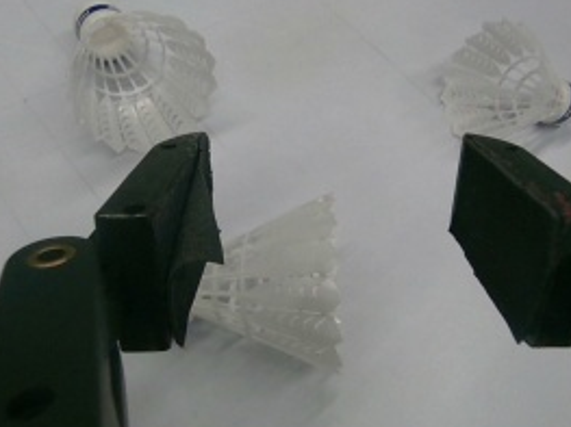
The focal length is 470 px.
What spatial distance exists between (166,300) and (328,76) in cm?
20.6

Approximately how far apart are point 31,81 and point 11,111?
0.020 metres

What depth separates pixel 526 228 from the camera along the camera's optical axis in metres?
0.083

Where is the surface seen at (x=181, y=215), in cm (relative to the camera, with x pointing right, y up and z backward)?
(-2.0, 0.0, -9.2)

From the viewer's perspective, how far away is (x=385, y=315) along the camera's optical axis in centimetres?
19.8

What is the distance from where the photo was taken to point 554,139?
268 mm

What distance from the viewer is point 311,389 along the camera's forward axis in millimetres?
178

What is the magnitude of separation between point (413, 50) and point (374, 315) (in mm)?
174

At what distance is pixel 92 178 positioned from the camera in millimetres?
207

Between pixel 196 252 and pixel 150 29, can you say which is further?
pixel 150 29

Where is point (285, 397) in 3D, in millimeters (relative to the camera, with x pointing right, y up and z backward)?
(0, -68, -175)

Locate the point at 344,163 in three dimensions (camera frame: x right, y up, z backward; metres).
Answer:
(0.030, 0.025, -0.234)

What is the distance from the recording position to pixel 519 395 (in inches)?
7.49

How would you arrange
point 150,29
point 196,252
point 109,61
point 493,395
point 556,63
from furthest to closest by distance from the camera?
point 556,63 → point 109,61 → point 150,29 → point 493,395 → point 196,252

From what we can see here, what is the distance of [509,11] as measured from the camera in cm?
32.5

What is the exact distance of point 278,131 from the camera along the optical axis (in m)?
0.237

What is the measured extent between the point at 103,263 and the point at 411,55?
254 mm

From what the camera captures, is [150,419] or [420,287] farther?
[420,287]

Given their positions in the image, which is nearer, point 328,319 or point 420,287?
point 328,319

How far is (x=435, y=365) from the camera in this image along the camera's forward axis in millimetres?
191

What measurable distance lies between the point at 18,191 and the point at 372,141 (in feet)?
0.540

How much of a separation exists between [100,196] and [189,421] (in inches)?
3.89

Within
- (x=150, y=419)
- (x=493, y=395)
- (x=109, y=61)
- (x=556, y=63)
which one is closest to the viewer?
(x=150, y=419)
